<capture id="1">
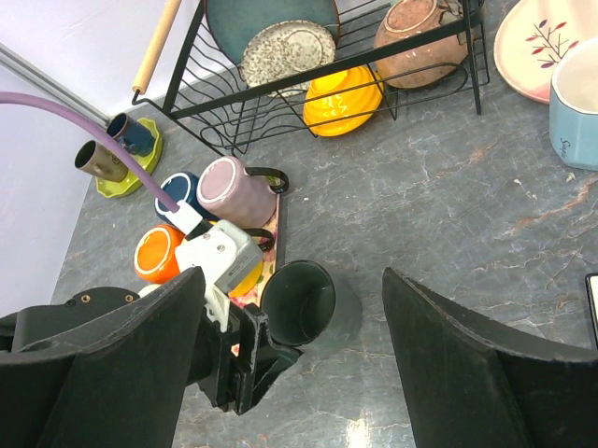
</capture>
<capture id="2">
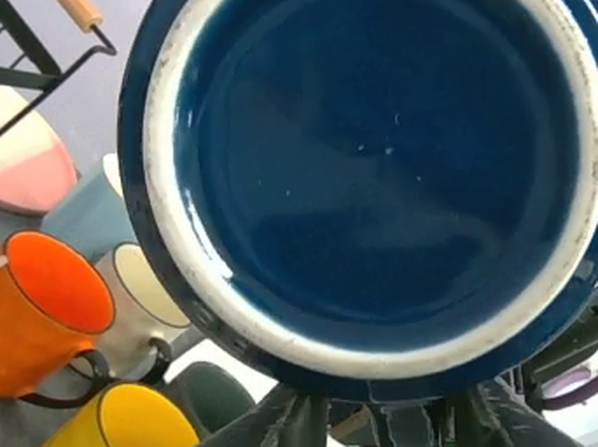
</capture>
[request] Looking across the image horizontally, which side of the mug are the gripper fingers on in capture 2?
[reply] right
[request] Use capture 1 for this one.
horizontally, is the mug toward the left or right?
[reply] right
